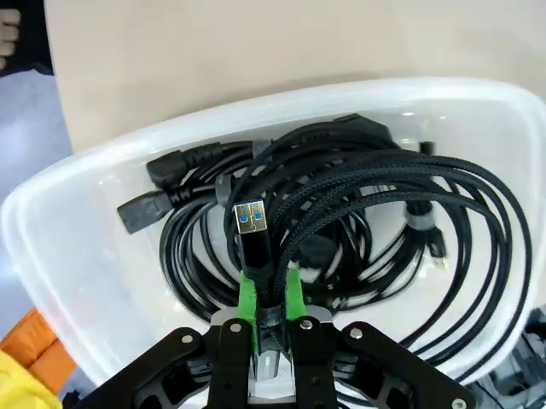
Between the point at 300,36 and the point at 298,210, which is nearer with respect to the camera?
the point at 298,210

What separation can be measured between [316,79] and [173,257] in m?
0.17

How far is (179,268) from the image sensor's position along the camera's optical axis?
0.23 m

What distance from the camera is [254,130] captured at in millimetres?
202

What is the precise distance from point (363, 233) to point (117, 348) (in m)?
0.22

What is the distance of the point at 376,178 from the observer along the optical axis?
0.13 meters

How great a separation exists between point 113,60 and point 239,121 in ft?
0.55

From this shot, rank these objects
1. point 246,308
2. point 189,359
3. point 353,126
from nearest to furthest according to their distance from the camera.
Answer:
point 189,359 < point 246,308 < point 353,126

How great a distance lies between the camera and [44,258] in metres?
0.17

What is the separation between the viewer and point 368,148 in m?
0.19

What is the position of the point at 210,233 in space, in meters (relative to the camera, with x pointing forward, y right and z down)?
(0.252, -0.051, 0.020)

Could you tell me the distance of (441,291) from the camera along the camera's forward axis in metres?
0.26

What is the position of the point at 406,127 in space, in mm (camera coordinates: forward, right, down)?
(220, 104, -64)

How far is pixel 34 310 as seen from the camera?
939 millimetres

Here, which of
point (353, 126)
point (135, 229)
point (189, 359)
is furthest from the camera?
point (135, 229)

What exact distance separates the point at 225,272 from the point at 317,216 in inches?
5.84

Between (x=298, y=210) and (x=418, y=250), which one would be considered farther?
(x=418, y=250)

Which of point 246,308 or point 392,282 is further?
point 392,282

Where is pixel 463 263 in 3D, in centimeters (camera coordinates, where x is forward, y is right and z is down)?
(16.9, 12.2, 3.4)

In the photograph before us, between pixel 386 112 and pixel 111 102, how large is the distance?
0.22 metres

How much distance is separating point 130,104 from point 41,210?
0.11m

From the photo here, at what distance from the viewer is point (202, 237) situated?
0.25 m

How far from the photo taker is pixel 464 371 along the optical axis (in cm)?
17.8
